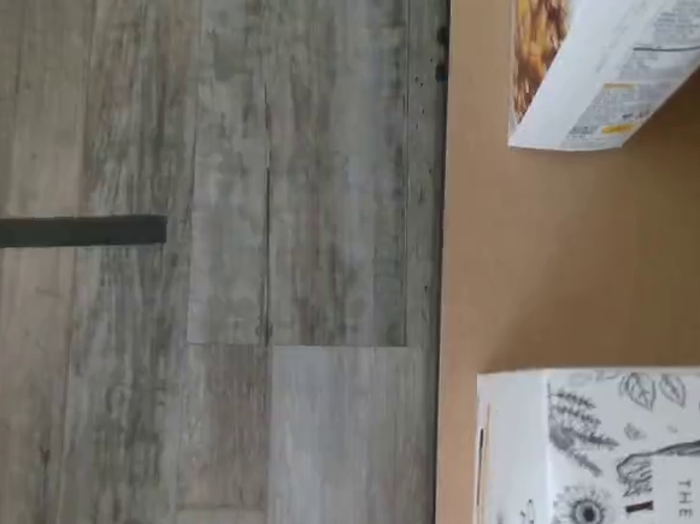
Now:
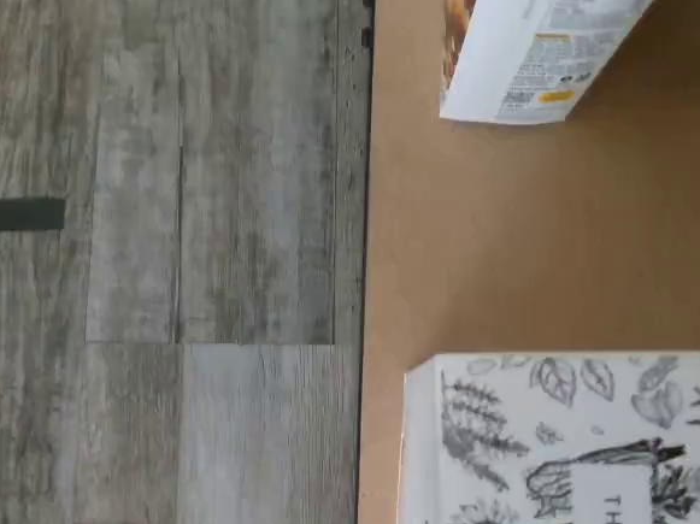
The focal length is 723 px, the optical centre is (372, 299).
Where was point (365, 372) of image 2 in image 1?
[442, 374]
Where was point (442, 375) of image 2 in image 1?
[548, 385]
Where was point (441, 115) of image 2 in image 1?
[510, 143]
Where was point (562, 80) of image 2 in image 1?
[623, 116]
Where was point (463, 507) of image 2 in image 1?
[567, 488]
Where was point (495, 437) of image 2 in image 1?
[592, 435]
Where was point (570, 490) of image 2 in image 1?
[651, 476]
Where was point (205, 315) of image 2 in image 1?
[290, 319]
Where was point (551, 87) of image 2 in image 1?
[613, 122]
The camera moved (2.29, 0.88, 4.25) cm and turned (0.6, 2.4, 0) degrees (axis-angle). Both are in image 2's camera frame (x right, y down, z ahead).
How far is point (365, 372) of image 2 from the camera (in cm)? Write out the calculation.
In image 1: (442, 374)
Lens distortion: small
Corrected for the turn = (442, 374) rotated by (-0.6, -2.4, 0) degrees = (412, 381)
Disparity in x = 412 - 365 = 47 px
Pixels from centre = 412 - 372 = 40 px
Depth = (focal length · move right - pixels from centre · move ahead) / disparity = (723 · 2.29 - 40 · 4.25) / 47 = (1655.67 - 170) / 47 = 1485.67 / 47 = 31.6 cm
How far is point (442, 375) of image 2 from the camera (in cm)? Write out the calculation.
In image 1: (548, 385)
Lens distortion: small
Corrected for the turn = (548, 385) rotated by (-0.6, -2.4, 0) degrees = (516, 392)
Disparity in x = 516 - 442 = 74 px
Pixels from centre = 516 - 372 = 144 px
Depth = (focal length · move right - pixels from centre · move ahead) / disparity = (723 · 2.29 - 144 · 4.25) / 74 = (1655.67 - 612) / 74 = 1043.67 / 74 = 14.1 cm
